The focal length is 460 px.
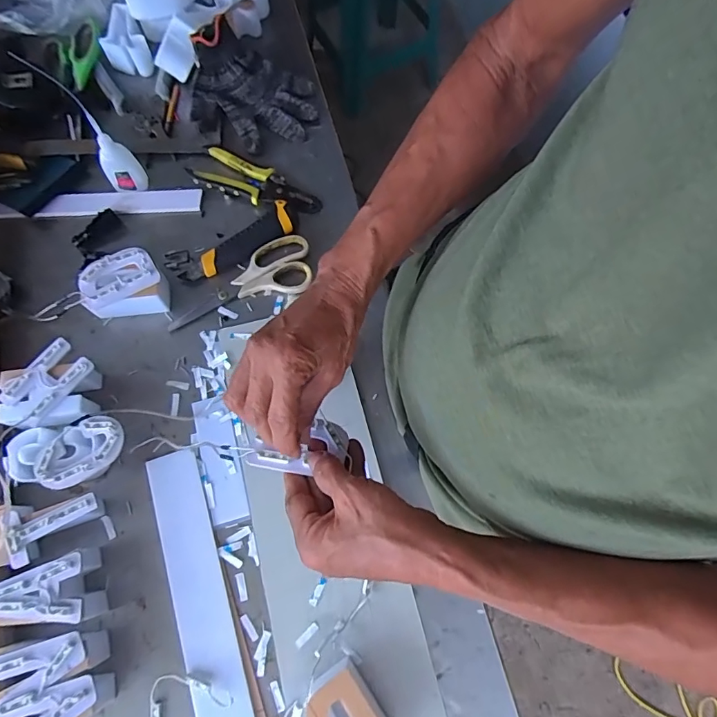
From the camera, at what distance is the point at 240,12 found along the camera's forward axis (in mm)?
667

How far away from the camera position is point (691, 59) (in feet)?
0.572

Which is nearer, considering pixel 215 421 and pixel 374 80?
pixel 215 421

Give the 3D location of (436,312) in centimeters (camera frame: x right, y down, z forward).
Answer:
(5.5, -3.3, 33.0)

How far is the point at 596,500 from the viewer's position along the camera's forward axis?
0.264 meters

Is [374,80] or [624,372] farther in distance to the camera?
[374,80]

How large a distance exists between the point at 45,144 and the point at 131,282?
0.272m

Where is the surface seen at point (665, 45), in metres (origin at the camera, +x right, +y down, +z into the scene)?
(0.124, -0.126, 0.186)

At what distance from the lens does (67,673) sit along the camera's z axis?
0.390 m

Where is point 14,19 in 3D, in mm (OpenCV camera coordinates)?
(-475, -468, 639)

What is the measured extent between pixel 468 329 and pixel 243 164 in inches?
17.69

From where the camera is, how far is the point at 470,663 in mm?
429

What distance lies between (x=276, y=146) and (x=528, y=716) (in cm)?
129.5

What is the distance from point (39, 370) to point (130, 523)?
0.183 meters

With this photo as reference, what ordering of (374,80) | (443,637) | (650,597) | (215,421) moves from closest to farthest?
(650,597), (443,637), (215,421), (374,80)

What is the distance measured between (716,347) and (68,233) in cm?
66.3

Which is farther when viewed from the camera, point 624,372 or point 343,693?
point 343,693

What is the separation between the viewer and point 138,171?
58.5 cm

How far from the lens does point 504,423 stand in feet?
0.911

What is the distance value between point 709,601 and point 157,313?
0.557 metres

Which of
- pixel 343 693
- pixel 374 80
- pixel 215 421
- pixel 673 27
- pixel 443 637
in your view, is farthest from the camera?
pixel 374 80

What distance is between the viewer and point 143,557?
467 mm

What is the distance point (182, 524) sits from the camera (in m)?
0.466
